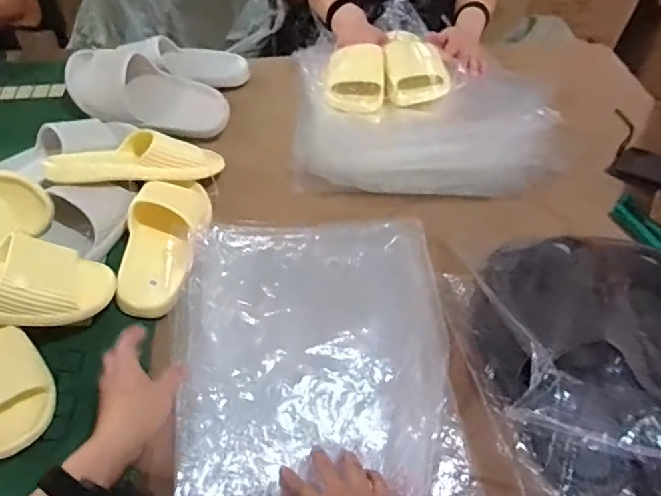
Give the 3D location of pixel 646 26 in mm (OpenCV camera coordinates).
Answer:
(940, -651, 1786)

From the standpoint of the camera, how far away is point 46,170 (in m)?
0.678

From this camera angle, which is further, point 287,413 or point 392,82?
point 392,82

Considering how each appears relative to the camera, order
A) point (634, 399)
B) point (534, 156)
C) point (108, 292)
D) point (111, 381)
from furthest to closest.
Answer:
point (534, 156)
point (108, 292)
point (634, 399)
point (111, 381)

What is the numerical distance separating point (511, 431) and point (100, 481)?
1.305ft

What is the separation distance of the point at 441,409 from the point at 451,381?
50 millimetres

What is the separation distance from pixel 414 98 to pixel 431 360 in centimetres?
46.7

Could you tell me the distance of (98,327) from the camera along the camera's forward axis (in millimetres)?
607

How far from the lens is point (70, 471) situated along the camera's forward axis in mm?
385

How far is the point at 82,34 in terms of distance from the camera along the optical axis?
3.855 ft

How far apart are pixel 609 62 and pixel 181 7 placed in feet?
2.994

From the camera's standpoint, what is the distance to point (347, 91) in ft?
2.903

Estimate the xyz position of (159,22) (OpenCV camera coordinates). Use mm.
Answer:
(-418, -532, 1283)

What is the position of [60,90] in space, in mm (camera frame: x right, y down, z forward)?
(-486, -277, 921)

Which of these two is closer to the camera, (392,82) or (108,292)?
(108,292)

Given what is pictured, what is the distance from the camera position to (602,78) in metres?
1.027

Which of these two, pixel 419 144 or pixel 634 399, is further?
pixel 419 144

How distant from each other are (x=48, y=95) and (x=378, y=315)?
2.389 feet

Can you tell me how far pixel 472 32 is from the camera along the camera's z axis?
1033 mm

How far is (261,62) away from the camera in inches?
39.80

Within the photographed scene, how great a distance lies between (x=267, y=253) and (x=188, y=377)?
0.203 meters

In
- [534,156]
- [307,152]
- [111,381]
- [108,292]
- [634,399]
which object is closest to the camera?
[111,381]

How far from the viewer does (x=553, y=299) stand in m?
0.530
